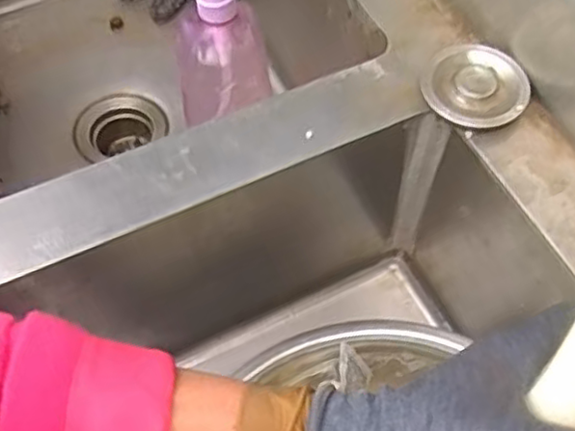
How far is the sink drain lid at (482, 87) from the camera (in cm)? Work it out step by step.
Edges: (420, 87), (531, 87)
True size: about 8.9 cm
Apparent size = 531 - 420 = 111 px
Focal length: about 660 px
Depth = focal length * true size / apparent size = 660 * 8.9 / 111 = 52.9 cm
